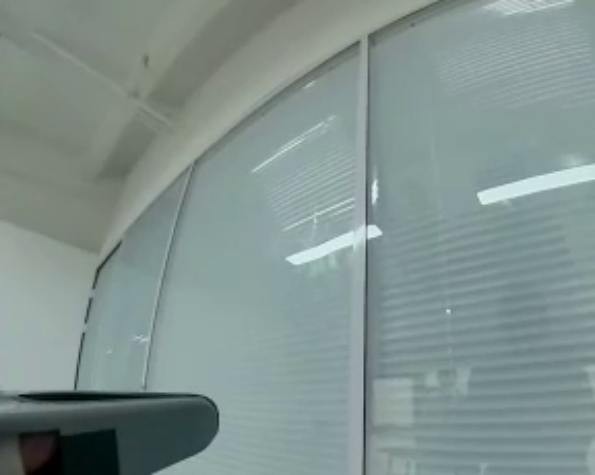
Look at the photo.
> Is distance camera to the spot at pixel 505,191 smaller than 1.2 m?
Yes
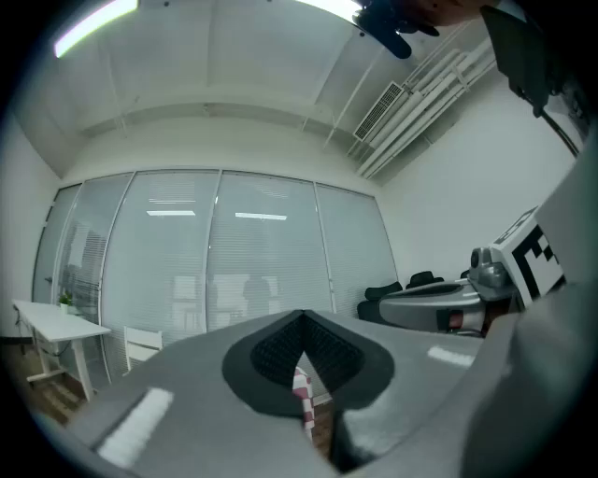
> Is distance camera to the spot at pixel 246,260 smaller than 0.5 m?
No
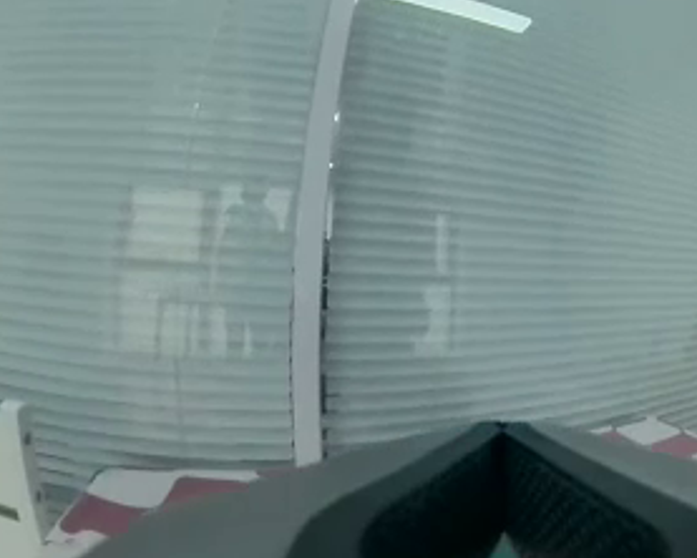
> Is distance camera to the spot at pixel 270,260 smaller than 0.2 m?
No
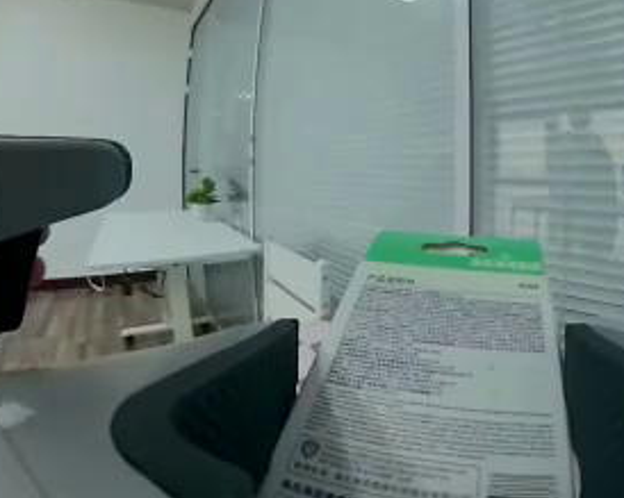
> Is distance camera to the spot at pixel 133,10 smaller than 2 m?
No
